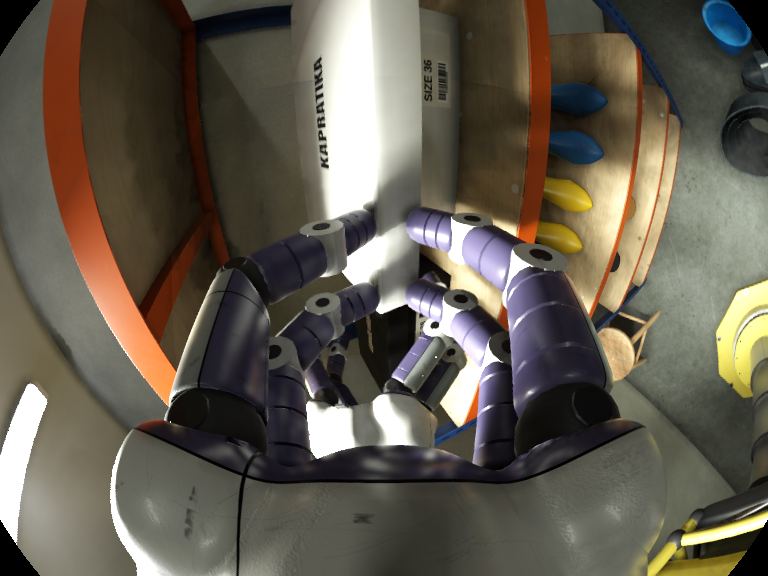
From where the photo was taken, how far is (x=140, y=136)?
0.20 m

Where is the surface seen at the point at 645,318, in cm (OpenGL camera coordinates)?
(146.9, -17.1, -100.6)

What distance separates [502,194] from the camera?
0.29 metres

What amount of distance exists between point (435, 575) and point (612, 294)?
1.22 metres

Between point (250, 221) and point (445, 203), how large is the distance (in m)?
0.45

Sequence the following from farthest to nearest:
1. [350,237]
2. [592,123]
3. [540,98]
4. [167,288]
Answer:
[592,123] → [167,288] → [540,98] → [350,237]

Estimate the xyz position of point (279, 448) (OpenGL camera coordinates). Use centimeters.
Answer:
(-4.5, -6.9, -9.6)

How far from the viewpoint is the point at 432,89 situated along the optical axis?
0.27 m

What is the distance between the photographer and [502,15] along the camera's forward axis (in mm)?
168

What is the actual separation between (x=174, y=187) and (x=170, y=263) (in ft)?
0.54

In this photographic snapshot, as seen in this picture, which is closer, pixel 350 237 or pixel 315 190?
pixel 350 237

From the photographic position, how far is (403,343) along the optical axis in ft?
1.53

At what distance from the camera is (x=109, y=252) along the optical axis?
0.12 meters

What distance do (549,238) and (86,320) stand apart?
1320 millimetres

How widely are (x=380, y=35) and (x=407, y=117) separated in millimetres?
57

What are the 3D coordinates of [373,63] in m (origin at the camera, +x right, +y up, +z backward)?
(-0.006, 0.128, -0.117)

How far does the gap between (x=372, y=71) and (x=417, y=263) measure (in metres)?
0.14

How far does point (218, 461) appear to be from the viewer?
3.7 centimetres

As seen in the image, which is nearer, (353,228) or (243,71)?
(353,228)

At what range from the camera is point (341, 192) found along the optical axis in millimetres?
215

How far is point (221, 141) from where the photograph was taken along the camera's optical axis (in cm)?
44.6

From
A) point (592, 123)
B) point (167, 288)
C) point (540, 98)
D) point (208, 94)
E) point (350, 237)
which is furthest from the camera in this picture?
point (592, 123)

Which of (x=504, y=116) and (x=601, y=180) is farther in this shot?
(x=601, y=180)
